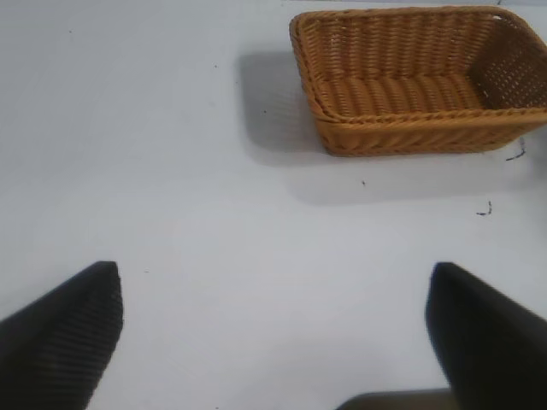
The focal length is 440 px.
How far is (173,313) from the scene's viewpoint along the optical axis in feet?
1.089

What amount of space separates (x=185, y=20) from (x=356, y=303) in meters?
0.404

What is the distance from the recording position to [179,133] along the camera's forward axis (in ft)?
1.442

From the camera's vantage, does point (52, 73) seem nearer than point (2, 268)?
No

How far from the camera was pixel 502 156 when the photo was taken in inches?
17.82

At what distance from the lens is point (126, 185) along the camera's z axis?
0.398 m

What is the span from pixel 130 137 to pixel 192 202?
0.330ft

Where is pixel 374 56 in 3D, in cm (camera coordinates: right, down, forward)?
(10.5, -15.0, 48.7)

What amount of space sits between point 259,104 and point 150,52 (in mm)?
146

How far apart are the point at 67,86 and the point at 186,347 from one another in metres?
0.309

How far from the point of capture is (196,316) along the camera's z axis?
33.2cm

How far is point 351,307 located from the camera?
1.133 ft

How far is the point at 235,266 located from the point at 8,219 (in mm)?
194

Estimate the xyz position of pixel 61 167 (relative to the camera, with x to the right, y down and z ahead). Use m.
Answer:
(-0.198, -0.024, 0.405)

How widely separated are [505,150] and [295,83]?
9.20 inches

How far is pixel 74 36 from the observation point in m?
0.514

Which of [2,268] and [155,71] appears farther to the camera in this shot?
[155,71]

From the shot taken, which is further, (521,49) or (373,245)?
(521,49)

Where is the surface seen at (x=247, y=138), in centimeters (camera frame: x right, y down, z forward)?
(-3.2, -5.5, 44.4)

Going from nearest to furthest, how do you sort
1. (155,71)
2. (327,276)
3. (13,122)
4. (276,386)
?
1. (276,386)
2. (327,276)
3. (13,122)
4. (155,71)

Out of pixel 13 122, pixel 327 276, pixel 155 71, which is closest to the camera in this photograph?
pixel 327 276

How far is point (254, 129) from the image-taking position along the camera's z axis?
45.3 centimetres

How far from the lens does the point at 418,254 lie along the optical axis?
37.7cm
